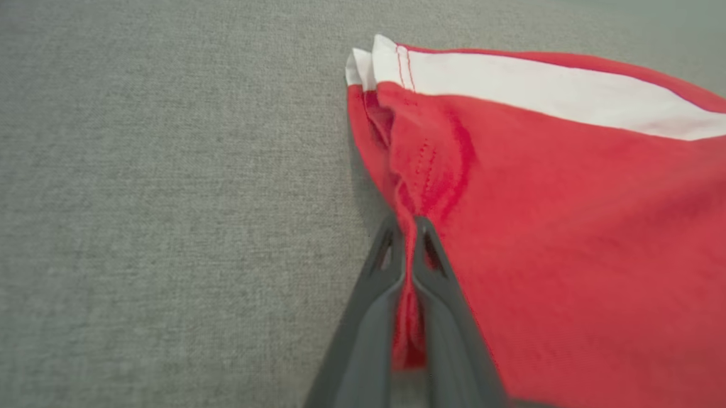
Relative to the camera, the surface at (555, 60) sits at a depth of 18.6 cm.
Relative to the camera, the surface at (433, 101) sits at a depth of 14.6 cm.
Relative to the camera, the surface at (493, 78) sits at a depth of 16.3 cm.
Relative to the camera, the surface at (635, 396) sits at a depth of 9.9 cm.
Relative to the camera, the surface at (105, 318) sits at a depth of 9.7 cm.
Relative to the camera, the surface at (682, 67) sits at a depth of 23.3 cm.
